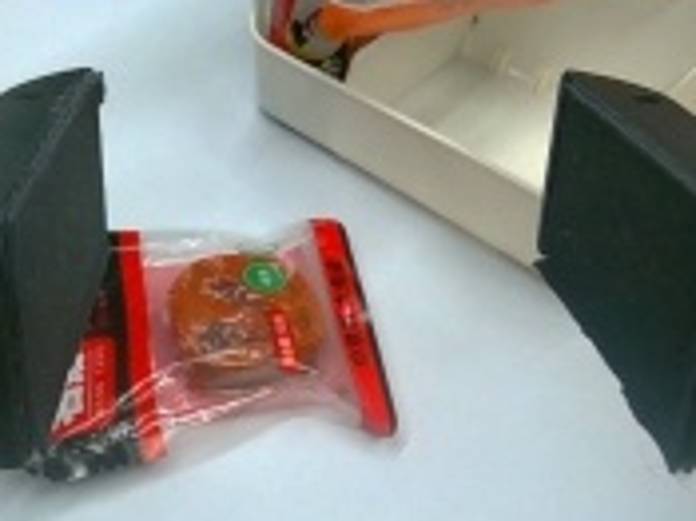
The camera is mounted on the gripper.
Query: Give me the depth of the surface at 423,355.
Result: approx. 35.8 centimeters
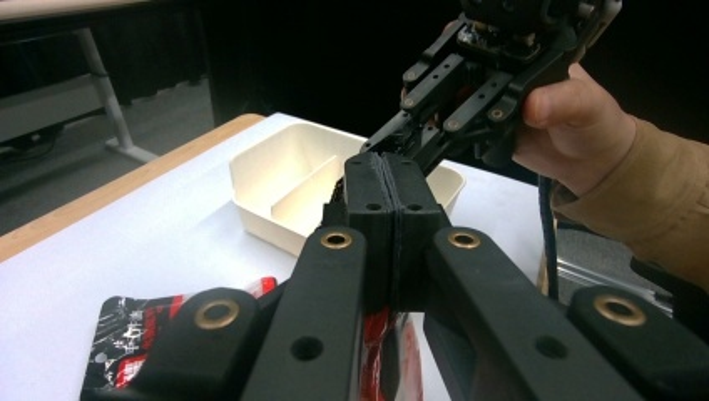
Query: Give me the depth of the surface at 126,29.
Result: approx. 198.7 centimeters
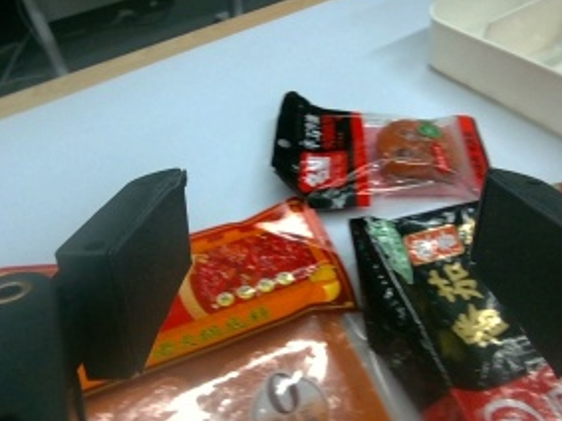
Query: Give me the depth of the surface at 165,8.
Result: approx. 212.4 centimeters
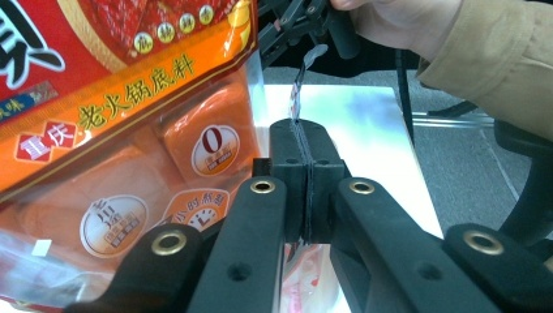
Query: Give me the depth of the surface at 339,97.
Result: approx. 38.2 centimeters
